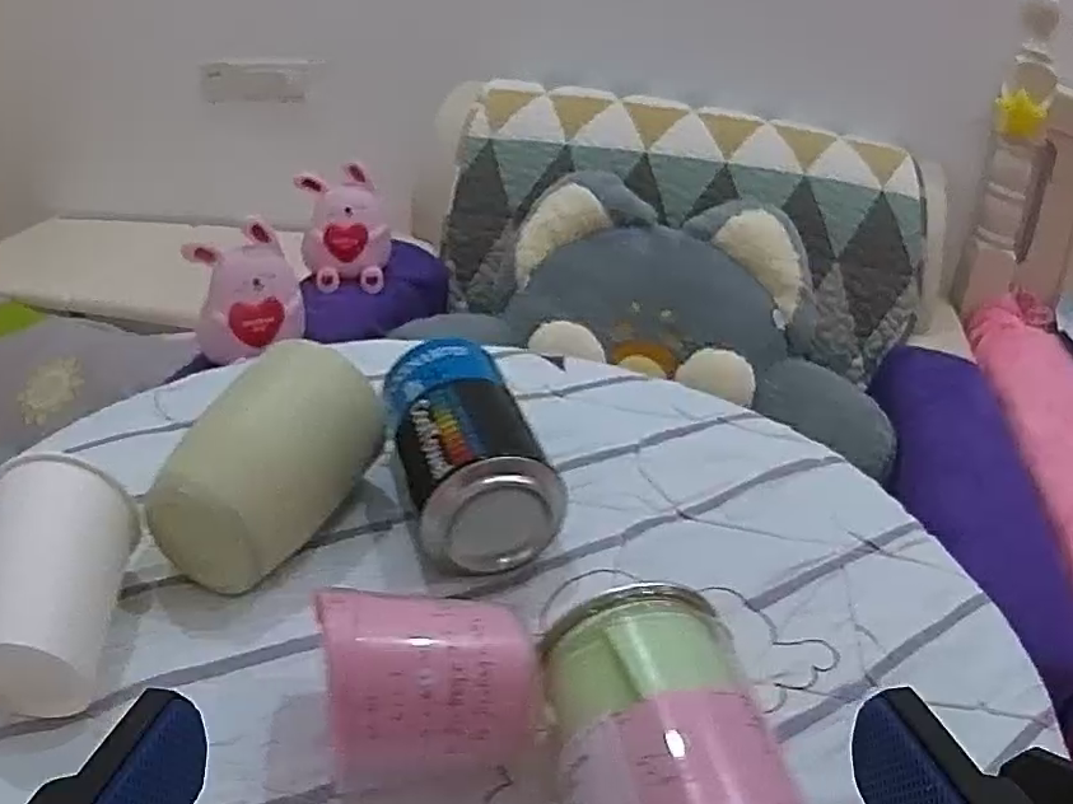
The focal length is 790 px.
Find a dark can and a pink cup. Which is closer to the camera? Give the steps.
Dark can: at (488, 496), depth ~ 31.5 cm
Pink cup: at (430, 686), depth ~ 23.1 cm
Comparison: 23.1 < 31.5
Closer to the camera: pink cup
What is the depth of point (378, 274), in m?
0.937
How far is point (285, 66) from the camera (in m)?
1.232
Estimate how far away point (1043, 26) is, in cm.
80.6
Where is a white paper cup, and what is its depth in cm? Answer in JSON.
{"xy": [64, 524], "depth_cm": 26.4}
